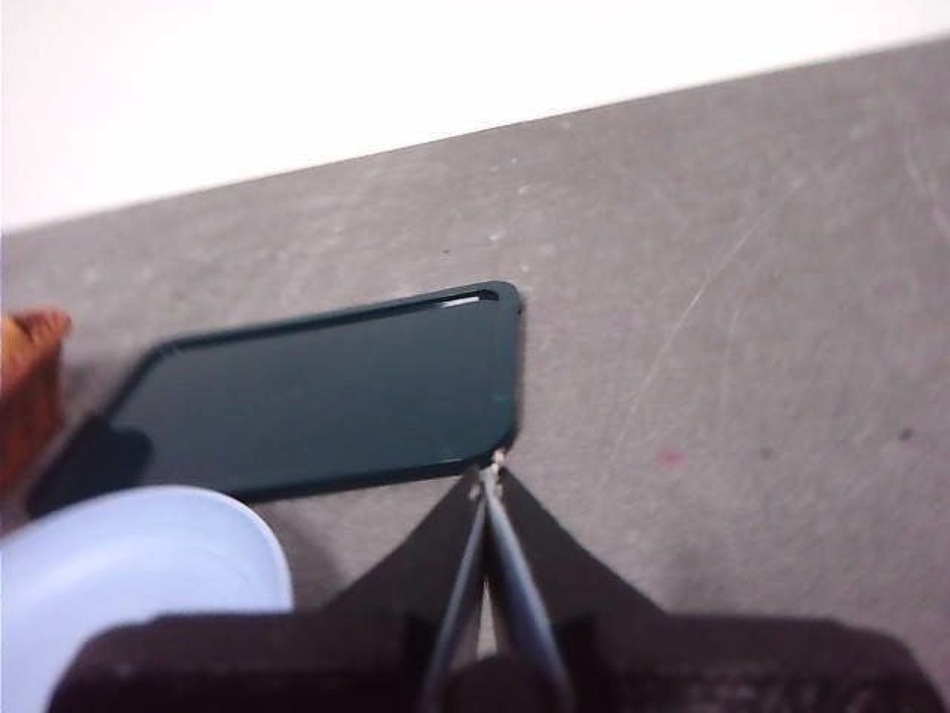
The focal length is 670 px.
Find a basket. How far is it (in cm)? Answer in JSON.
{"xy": [31, 397], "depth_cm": 38.5}
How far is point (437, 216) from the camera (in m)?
0.574
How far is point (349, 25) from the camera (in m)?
0.699
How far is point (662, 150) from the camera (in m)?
0.574
